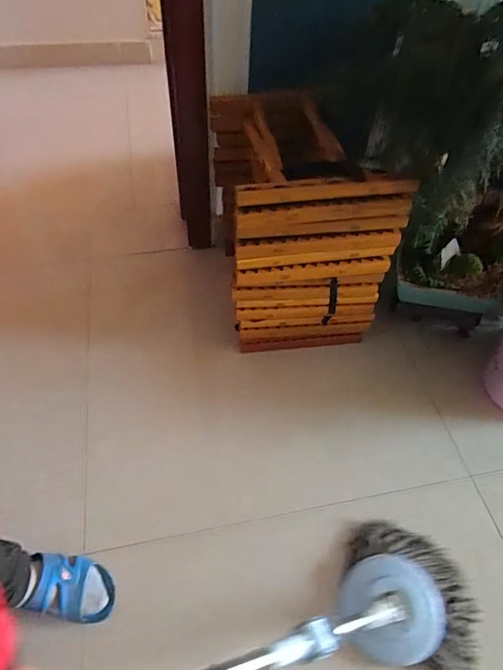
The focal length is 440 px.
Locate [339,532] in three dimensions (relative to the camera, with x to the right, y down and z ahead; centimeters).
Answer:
(17.2, 38.6, 87.2)

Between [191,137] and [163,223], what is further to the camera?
[163,223]

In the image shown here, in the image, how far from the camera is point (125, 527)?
874 mm

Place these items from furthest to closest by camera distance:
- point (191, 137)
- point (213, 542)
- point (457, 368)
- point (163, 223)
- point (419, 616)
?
point (163, 223), point (191, 137), point (457, 368), point (213, 542), point (419, 616)

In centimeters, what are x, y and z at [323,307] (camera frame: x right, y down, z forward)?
(16.3, -6.3, 98.8)

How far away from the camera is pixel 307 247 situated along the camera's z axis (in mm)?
817

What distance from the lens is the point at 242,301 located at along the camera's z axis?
37.41 inches

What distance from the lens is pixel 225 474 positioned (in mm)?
974

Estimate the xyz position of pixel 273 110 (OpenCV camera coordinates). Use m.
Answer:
(0.048, -0.486, 0.928)

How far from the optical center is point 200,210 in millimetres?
1366

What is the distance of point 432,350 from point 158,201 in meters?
0.996

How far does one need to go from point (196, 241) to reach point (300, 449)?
76.1cm

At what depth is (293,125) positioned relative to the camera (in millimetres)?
956

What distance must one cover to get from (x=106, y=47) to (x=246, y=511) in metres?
2.190

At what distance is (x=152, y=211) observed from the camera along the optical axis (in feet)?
4.954

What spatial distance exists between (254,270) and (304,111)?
1.211 feet

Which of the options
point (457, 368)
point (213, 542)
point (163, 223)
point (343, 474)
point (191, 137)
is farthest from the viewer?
point (163, 223)

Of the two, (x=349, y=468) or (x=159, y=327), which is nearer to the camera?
(x=349, y=468)

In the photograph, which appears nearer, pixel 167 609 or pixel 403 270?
pixel 167 609

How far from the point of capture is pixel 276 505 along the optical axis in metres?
0.898

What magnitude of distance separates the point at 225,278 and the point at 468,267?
668 millimetres

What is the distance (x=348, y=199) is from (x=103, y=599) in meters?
0.813

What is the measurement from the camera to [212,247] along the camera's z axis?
1.311 metres
